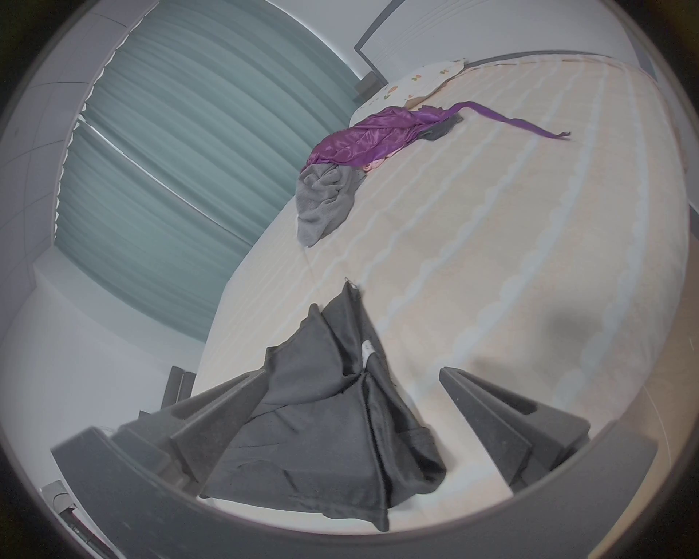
**Pick the nearer of point (400, 443) and point (445, 178).**
Point (400, 443), by the look of it.

**If you stretched a string from point (445, 178) straight to point (400, 443), how long would it be? Answer in inches.**
approx 12.3 inches

**Give me the depth of point (240, 129). Answer in inches.**
Approximately 43.5 inches.

